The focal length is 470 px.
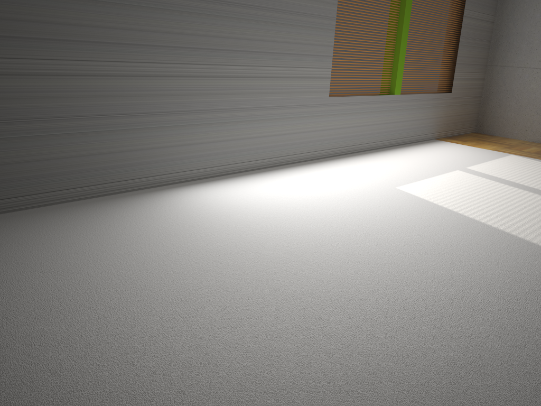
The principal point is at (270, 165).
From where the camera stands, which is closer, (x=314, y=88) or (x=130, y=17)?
(x=130, y=17)

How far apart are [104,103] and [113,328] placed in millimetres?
1842

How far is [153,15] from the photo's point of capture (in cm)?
336

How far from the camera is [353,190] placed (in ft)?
13.0

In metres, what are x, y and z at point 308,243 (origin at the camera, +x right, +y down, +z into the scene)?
(0.23, 0.47, 2.80)

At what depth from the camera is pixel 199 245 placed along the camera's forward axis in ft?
8.78

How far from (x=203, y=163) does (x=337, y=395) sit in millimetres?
2646

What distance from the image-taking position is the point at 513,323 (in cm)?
207

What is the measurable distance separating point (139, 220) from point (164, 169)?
30.7 inches

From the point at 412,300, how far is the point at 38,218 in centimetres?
225

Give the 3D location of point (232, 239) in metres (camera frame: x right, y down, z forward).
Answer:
(-0.23, 0.44, 2.79)

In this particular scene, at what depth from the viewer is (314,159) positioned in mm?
4970

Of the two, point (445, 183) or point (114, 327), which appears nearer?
point (114, 327)

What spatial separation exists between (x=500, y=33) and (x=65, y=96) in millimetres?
6639

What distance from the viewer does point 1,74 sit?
2.78 metres

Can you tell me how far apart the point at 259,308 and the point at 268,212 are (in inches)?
49.9

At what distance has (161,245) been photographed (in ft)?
8.66

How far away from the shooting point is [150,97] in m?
3.49

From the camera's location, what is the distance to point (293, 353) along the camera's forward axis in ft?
5.81

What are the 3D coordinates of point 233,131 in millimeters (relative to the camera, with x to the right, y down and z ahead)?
(-324, -297, 4118)

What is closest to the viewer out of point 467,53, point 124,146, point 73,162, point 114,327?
point 114,327

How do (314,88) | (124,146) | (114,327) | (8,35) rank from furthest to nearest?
(314,88), (124,146), (8,35), (114,327)
